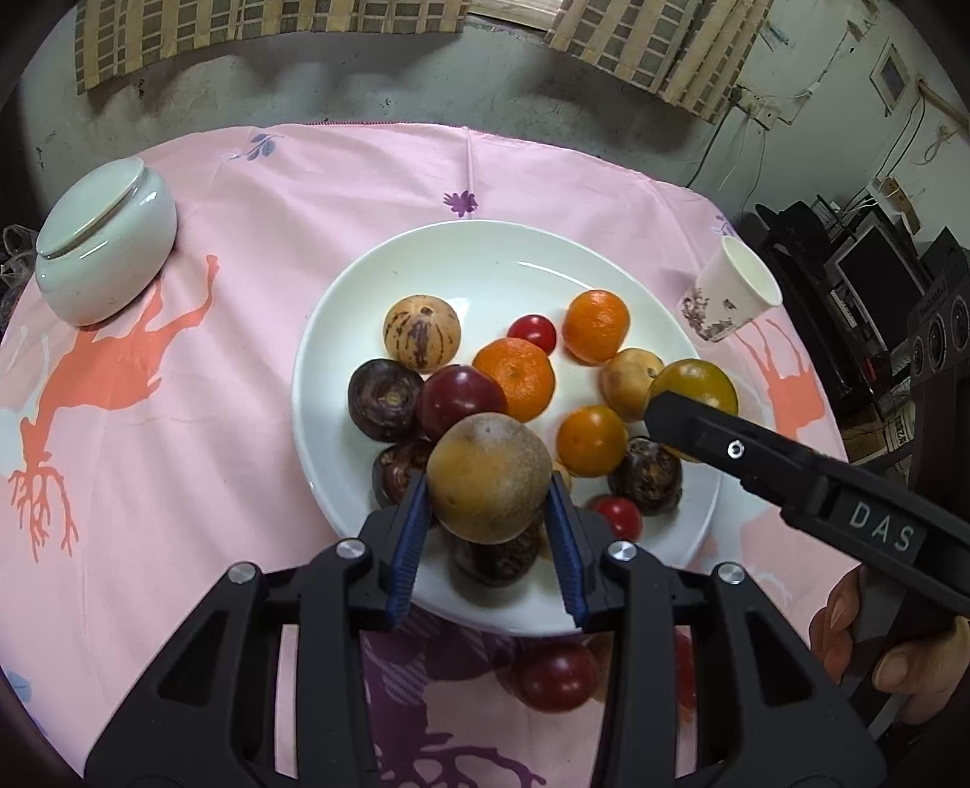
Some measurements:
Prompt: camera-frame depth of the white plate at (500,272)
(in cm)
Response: 25.4

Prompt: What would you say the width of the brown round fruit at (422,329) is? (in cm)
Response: 4.1

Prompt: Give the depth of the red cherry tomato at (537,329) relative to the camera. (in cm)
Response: 21.4

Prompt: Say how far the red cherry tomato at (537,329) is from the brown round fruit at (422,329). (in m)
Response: 0.069

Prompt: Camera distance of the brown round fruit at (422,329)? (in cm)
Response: 18.2

